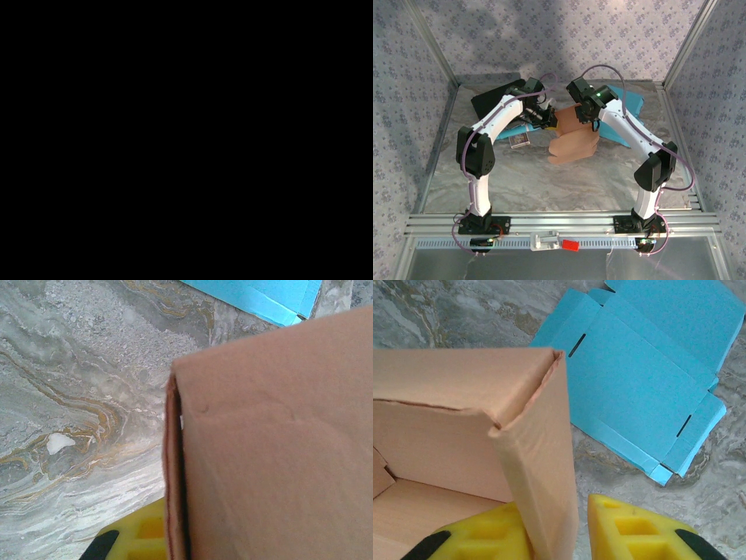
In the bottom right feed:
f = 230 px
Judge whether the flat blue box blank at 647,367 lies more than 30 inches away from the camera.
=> nope
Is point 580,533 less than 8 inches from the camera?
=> nope
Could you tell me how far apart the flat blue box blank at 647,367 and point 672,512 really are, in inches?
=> 8.7 inches
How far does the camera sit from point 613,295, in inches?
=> 12.3 inches
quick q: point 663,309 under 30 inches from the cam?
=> yep
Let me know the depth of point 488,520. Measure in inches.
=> 2.8 inches
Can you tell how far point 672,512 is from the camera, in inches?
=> 13.5 inches
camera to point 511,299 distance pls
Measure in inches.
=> 12.2 inches
